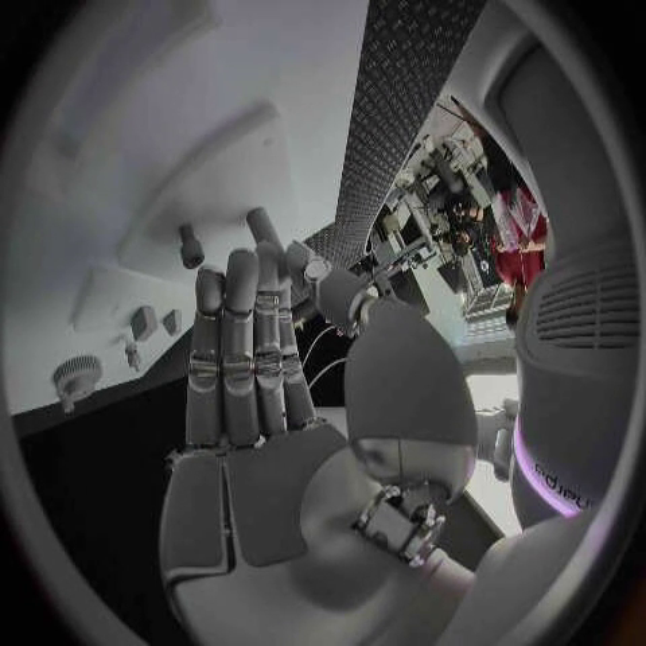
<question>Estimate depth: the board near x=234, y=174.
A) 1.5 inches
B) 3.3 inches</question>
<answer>B</answer>
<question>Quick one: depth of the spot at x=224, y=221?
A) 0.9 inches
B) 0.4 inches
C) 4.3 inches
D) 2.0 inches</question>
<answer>C</answer>
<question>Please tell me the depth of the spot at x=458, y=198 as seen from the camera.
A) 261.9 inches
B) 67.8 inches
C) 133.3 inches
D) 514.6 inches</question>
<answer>B</answer>
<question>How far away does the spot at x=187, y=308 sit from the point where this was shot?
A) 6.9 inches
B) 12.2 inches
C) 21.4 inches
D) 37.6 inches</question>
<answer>A</answer>
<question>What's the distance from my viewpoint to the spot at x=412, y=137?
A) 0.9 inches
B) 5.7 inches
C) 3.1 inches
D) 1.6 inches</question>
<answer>B</answer>
